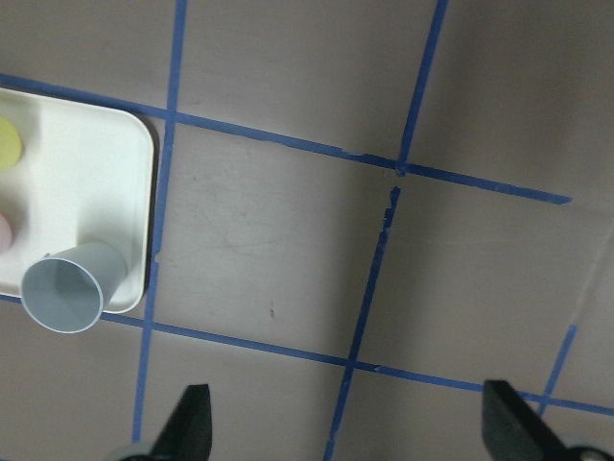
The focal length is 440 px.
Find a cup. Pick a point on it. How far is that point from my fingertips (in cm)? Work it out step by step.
Where the fingertips would meet: pixel (344, 392), depth: about 16.0 cm
Cup: pixel (69, 287), depth: about 47.1 cm
Ahead = object depth - fingertip depth = 47.1 - 16.0 = 31.1 cm
Right of the fingertips: about -26.7 cm
Down from the fingertips: about 0.1 cm
Total distance = sqrt(ahead^2 + right^2 + down^2) = sqrt(31.1^2 + (-26.7)^2 + 0.1^2) = 41.0 cm
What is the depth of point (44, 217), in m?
0.479
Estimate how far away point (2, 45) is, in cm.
43.2
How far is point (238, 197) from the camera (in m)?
0.475
